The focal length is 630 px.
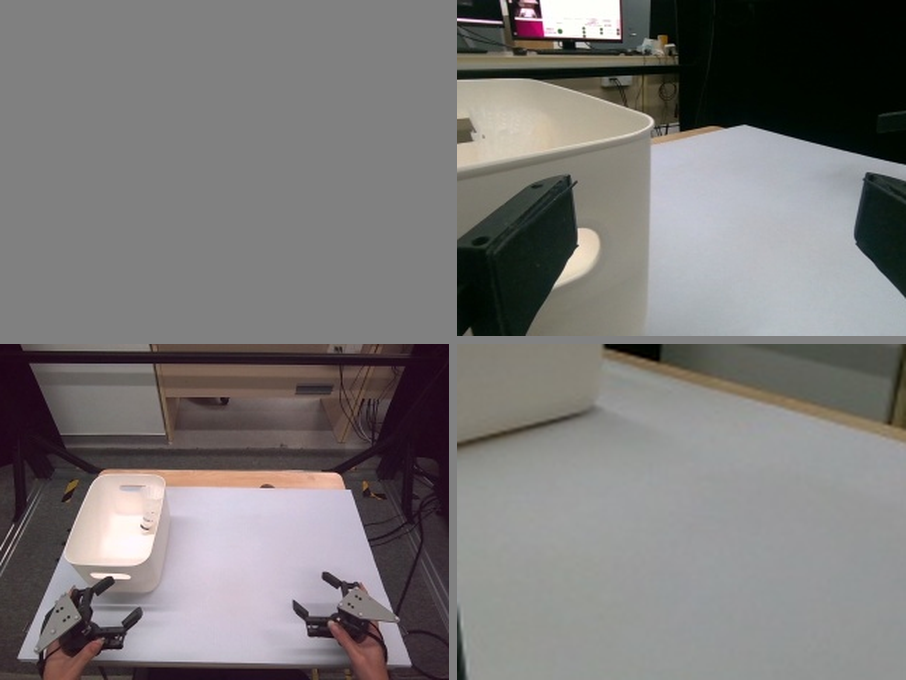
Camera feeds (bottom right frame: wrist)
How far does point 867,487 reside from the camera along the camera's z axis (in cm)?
39.1

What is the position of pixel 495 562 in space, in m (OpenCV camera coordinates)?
(-0.086, 0.024, 0.295)

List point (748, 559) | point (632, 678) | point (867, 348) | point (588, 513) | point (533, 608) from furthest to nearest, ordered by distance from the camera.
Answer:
point (867, 348)
point (588, 513)
point (748, 559)
point (533, 608)
point (632, 678)

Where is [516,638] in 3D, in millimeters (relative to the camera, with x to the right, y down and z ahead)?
(-64, 49, 245)

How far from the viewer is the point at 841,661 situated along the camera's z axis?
238mm

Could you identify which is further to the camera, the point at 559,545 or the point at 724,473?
the point at 724,473

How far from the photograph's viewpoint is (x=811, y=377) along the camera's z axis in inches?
65.36

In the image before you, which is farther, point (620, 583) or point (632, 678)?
point (620, 583)

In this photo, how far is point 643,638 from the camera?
0.813 ft

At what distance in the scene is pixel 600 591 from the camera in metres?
0.277

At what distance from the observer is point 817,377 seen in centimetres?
164.7

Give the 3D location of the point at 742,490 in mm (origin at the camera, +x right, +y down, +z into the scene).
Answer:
(37, -13, 381)

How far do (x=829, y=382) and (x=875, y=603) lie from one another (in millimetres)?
1436

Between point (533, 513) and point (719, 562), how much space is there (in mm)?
107

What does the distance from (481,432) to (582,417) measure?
0.087 m

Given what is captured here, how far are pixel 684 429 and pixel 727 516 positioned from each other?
5.59 inches

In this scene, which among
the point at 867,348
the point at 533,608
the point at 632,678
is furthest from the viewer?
the point at 867,348

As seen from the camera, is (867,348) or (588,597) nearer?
(588,597)

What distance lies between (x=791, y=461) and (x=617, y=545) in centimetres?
16.2

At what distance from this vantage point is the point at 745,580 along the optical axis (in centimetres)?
28.9

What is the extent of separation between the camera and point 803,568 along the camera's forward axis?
11.79 inches

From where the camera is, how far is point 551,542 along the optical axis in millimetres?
314
